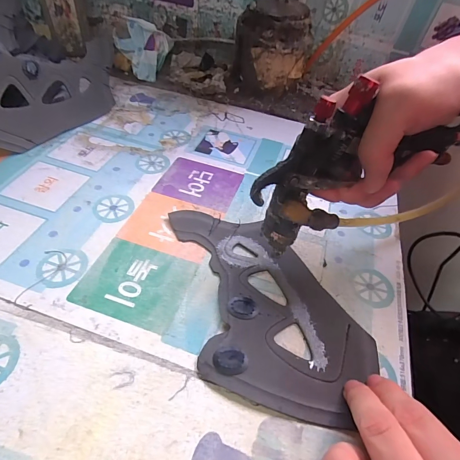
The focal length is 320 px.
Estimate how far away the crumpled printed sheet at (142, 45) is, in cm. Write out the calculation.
Endpoints: (112, 32), (165, 58)
True size ≈ 9.5 cm
Apparent size = √((165 - 112)² + (58 - 32)²) = 59 px
Depth = focal length × true size / apparent size = 320 × 9.5 / 59 = 51.5 cm
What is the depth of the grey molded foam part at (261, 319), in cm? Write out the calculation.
Endpoints: (170, 213), (353, 429)
True size ≈ 23.6 cm
Apparent size = √((353 - 170)² + (429 - 213)²) = 283 px
Depth = focal length × true size / apparent size = 320 × 23.6 / 283 = 26.7 cm
